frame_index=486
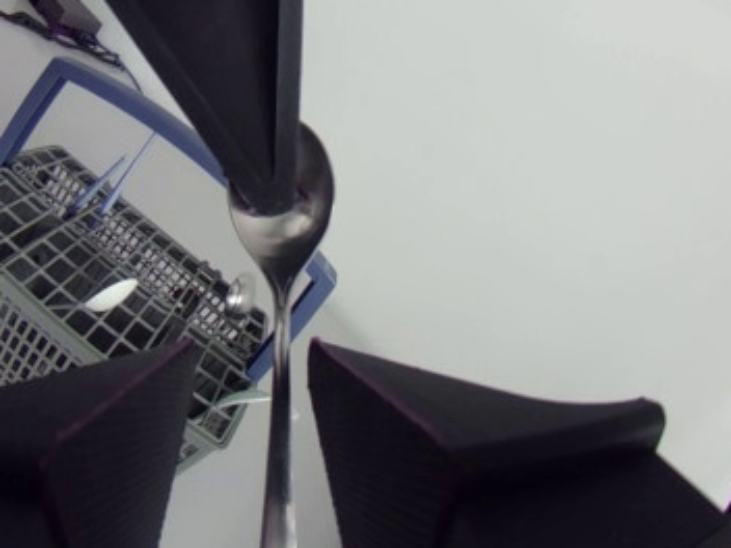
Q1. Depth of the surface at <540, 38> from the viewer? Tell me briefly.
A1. Looks like 62.8 centimeters.

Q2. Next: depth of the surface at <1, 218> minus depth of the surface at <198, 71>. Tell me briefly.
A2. Around 12.3 centimeters, I think.

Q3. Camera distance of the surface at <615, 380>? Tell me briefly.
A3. 65.2 centimeters, roughly.

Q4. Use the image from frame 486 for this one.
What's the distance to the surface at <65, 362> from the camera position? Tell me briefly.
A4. Around 21.1 centimeters.

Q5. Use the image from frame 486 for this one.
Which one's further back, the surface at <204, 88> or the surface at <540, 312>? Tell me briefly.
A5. The surface at <540, 312> sits farther back.

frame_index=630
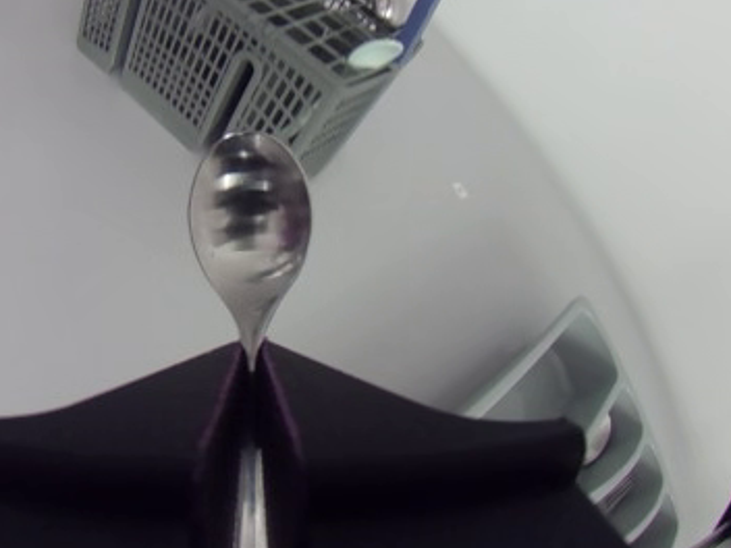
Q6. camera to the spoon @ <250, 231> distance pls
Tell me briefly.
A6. About 9.4 centimeters.

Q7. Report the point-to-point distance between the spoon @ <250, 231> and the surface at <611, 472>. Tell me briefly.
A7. Just about 39.5 centimeters.

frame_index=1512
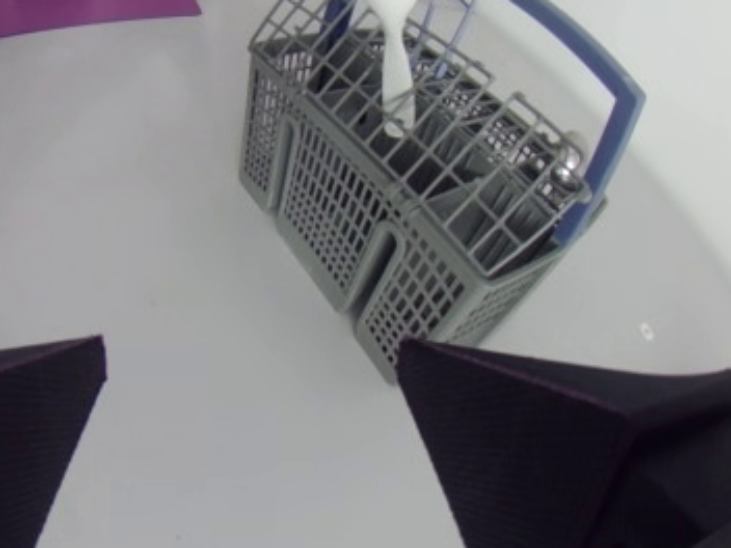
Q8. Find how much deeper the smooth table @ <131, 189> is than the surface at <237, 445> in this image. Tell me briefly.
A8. Around 8.5 centimeters, I think.

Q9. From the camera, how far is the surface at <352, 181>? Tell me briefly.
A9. I'd estimate 24.8 centimeters.

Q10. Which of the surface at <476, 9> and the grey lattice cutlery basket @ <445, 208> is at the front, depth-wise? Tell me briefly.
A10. That's the grey lattice cutlery basket @ <445, 208>.

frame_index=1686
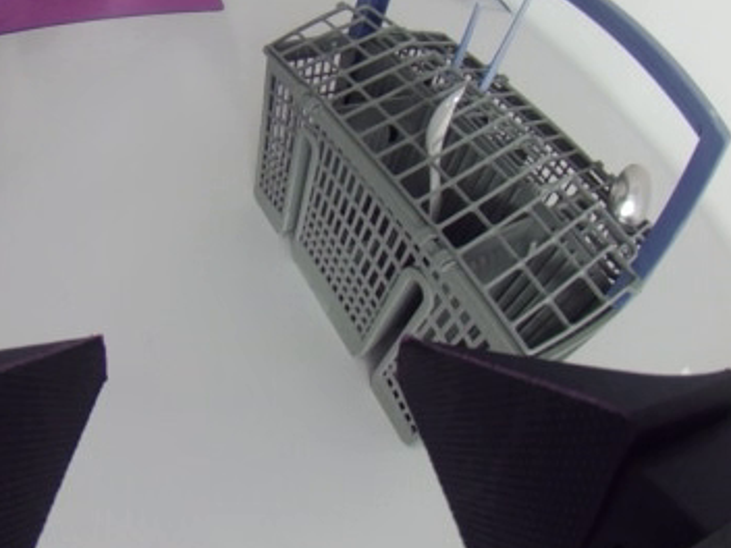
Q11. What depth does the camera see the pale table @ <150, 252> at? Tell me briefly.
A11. Roughly 28.2 centimeters.

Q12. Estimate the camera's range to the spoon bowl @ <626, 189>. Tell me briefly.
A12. Approximately 21.7 centimeters.

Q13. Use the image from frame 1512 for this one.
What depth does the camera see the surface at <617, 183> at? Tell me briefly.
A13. Close to 55.8 centimeters.

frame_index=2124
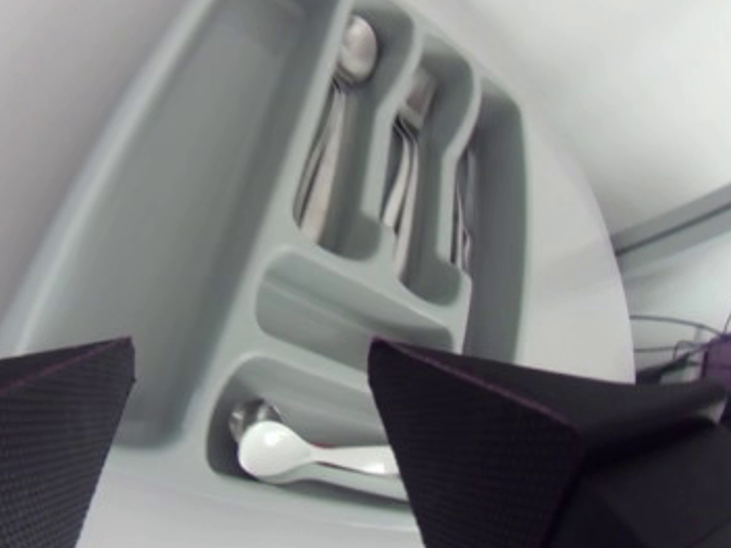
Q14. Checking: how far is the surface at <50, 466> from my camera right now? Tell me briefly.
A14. Its depth is about 6.3 centimeters.

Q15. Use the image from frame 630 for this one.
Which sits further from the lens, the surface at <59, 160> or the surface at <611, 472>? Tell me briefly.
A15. The surface at <611, 472>, it's more distant.

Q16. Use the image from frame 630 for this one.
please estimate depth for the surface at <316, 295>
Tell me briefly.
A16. Maybe 31.1 centimeters.

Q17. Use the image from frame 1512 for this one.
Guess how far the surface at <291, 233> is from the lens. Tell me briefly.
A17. About 32.7 centimeters from the camera.

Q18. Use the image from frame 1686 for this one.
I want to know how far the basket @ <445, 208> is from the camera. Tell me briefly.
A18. Maybe 19.8 centimeters.

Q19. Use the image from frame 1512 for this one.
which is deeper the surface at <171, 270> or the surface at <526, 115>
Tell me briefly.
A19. I'd go with the surface at <526, 115>.

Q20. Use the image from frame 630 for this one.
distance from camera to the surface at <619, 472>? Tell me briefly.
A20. Close to 34.0 centimeters.

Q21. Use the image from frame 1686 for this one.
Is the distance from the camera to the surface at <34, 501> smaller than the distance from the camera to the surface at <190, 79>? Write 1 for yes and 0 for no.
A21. 1

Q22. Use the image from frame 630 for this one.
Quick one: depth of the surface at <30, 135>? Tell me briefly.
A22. Approximately 23.9 centimeters.

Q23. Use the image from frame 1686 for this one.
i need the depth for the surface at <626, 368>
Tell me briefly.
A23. Its depth is about 33.3 centimeters.

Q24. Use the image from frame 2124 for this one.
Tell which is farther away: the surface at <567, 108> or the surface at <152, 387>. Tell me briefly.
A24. The surface at <567, 108> sits farther back.

